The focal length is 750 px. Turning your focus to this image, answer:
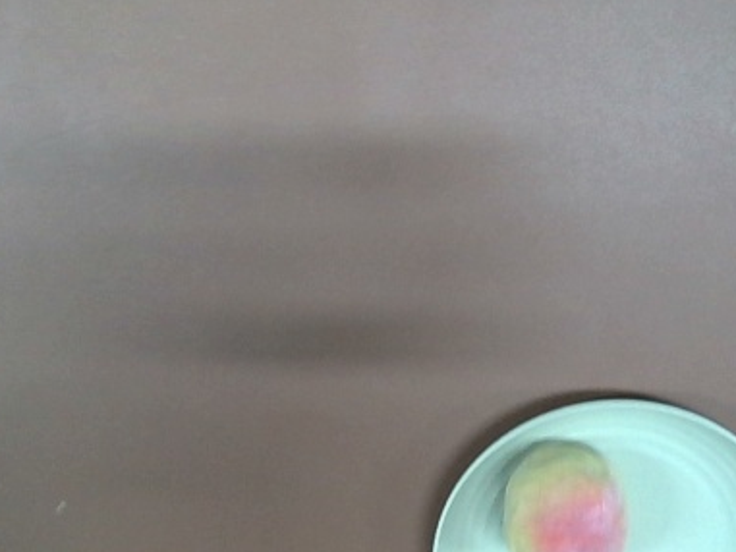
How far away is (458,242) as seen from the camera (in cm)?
43.6

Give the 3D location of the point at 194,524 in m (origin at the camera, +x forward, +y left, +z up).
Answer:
(0.502, 0.116, -0.167)

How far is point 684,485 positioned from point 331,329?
23.6 centimetres

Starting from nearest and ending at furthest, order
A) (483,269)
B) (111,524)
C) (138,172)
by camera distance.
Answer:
(483,269) < (138,172) < (111,524)

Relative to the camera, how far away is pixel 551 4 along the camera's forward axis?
0.41 m

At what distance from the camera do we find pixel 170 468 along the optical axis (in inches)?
19.57

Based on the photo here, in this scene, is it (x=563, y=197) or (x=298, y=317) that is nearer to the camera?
(x=563, y=197)

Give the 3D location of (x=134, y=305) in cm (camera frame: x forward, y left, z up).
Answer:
(48.1, 14.4, -2.0)

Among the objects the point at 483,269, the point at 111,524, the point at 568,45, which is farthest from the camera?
the point at 111,524

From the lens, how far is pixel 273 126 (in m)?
0.45

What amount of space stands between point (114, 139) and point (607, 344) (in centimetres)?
31.5

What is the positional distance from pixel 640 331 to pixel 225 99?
27.5 cm

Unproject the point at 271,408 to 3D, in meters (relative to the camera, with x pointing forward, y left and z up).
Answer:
(0.477, 0.060, -0.084)

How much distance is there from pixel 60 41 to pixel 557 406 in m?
0.36

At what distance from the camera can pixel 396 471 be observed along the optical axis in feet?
1.54

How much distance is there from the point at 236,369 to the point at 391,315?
0.10 m

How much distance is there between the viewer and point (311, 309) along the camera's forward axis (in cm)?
46.0

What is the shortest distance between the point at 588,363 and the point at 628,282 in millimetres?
54

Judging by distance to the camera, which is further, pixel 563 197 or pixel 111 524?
pixel 111 524

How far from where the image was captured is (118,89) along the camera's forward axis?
0.46 m

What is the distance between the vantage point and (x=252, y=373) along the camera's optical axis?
18.70 inches

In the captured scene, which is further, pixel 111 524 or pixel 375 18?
pixel 111 524

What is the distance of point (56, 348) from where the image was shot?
19.55 inches
